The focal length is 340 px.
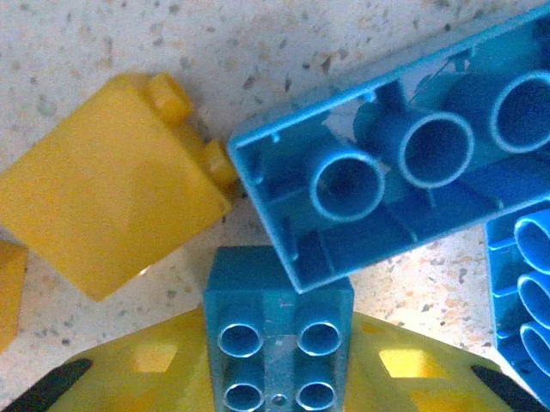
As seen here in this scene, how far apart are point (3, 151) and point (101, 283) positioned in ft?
0.124

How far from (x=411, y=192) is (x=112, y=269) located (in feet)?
0.216

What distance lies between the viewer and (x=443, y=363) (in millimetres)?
64

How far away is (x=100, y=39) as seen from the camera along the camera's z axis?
0.220ft

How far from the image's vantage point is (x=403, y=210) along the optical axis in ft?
0.225

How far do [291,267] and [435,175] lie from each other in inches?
1.19

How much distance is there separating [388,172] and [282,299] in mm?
35

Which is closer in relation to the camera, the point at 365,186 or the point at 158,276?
the point at 365,186

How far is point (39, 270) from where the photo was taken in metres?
0.086

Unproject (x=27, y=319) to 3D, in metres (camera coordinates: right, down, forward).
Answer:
(-0.068, 0.032, 0.092)

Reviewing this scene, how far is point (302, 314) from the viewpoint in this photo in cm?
7.1

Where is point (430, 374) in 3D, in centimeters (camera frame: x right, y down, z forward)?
(3.2, 3.5, 6.9)

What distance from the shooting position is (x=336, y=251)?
2.58 inches

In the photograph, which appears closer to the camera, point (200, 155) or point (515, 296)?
point (200, 155)

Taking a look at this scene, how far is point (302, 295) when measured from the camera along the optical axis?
7.1 cm

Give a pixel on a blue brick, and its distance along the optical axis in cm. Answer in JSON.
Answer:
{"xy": [279, 300], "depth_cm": 7.1}

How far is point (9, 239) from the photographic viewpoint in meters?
0.082
